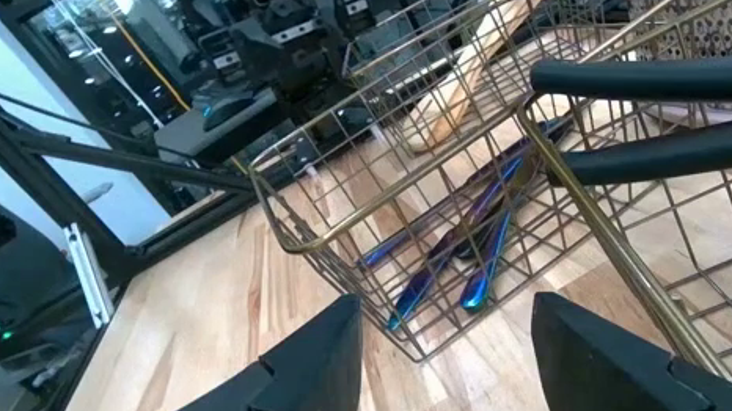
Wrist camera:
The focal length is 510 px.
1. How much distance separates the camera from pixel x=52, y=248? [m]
2.563
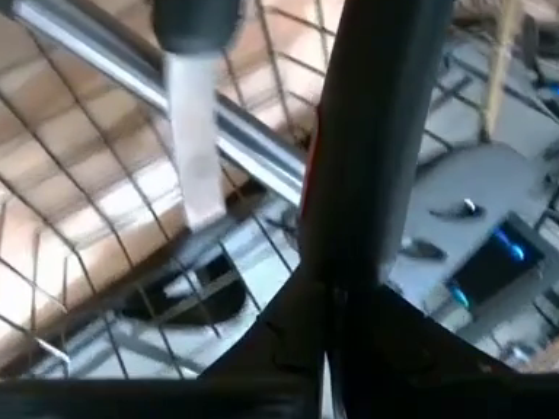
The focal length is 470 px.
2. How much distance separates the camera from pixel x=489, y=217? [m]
0.205
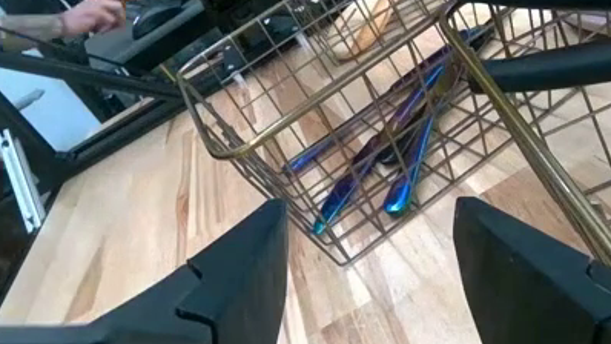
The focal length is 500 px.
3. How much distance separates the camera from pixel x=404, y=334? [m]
0.264
